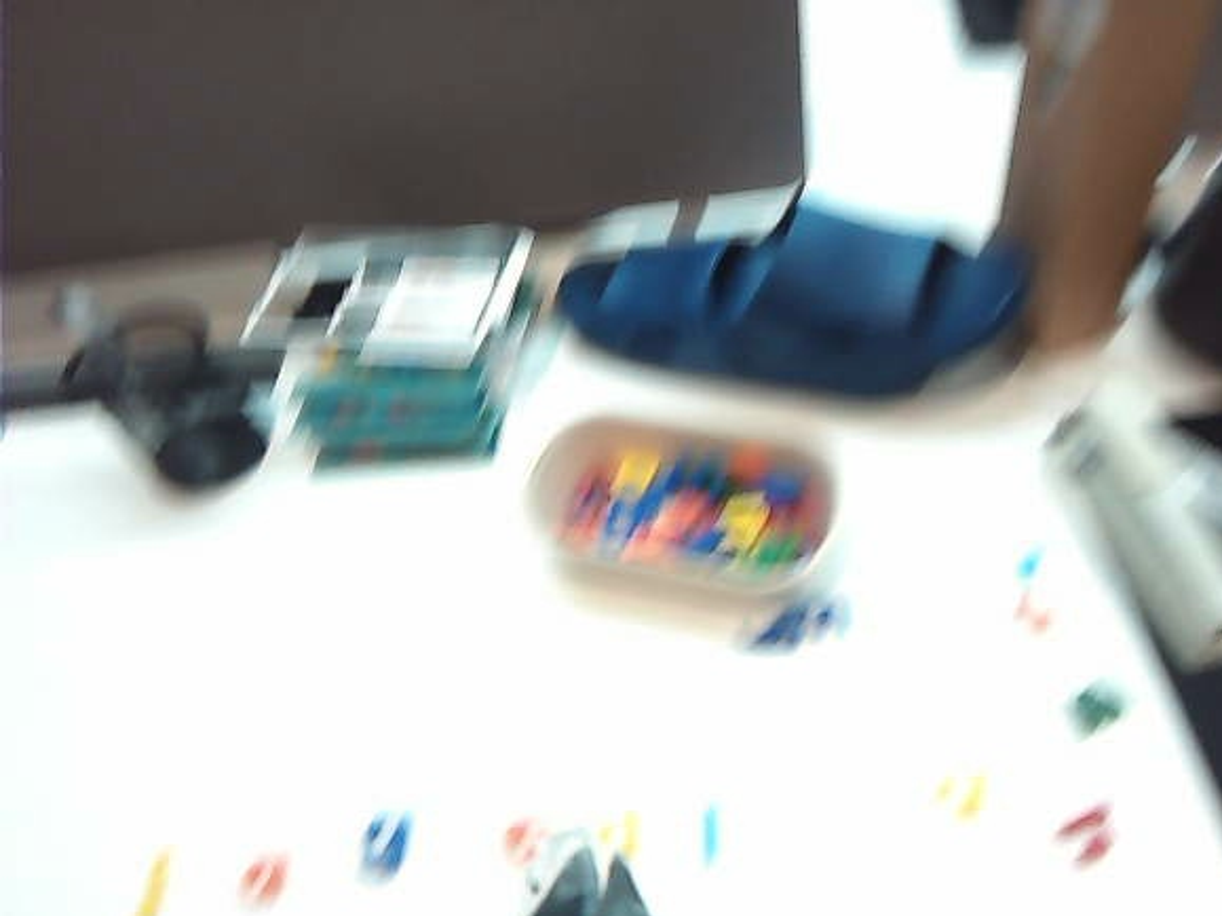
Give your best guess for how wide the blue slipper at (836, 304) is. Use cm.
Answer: 11.1 cm
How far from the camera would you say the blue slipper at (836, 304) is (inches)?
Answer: 22.8 in
